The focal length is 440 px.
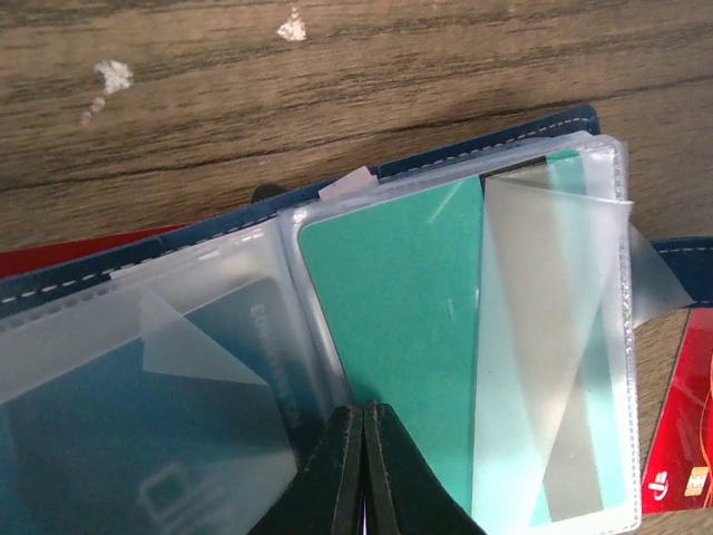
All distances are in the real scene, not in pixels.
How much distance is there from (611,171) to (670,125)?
0.058 m

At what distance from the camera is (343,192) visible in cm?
8.5

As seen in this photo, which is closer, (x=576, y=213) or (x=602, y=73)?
(x=576, y=213)

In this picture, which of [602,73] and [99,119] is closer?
[99,119]

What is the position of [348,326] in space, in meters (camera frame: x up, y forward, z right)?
(-0.011, 0.085, -0.003)

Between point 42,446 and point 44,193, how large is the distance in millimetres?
42

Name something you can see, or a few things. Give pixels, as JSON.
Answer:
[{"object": "open card holder", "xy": [479, 151]}]

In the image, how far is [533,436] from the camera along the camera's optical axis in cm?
9.4

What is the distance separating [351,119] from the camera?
89 millimetres

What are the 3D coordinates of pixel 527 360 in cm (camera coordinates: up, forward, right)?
(-1.8, 8.9, 3.4)

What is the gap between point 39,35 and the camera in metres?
0.071

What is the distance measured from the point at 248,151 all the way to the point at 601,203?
0.066 m

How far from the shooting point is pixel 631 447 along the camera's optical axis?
96 mm

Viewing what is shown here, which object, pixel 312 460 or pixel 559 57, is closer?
pixel 312 460

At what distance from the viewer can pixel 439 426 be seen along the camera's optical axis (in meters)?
0.094

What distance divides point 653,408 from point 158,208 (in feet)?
0.495

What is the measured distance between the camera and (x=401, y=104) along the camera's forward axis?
92mm

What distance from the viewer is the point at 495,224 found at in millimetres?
80
